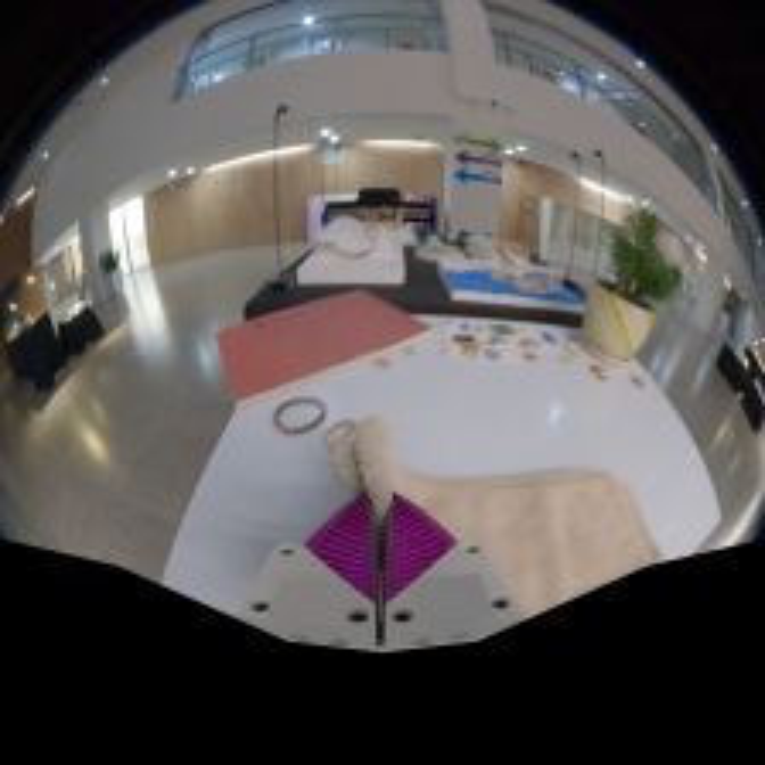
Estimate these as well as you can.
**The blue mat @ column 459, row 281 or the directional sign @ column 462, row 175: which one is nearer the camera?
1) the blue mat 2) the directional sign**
1) the blue mat

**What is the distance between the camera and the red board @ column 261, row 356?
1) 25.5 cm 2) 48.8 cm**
2) 48.8 cm

